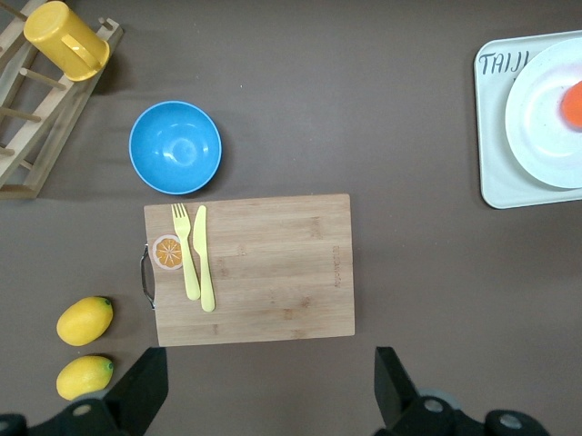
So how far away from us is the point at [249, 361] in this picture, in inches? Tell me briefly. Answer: The distance between the lens and the point at [249, 361] is 23.8 inches.
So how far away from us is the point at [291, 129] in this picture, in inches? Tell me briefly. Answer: The distance between the lens and the point at [291, 129] is 22.1 inches.
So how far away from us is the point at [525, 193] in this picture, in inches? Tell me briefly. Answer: The distance between the lens and the point at [525, 193] is 22.8 inches.
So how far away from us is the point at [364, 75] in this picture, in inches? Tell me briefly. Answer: The distance between the lens and the point at [364, 75] is 21.8 inches.
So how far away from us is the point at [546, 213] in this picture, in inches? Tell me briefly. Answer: The distance between the lens and the point at [546, 213] is 23.0 inches.
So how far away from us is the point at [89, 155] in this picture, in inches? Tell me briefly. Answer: The distance between the lens and the point at [89, 155] is 22.1 inches.
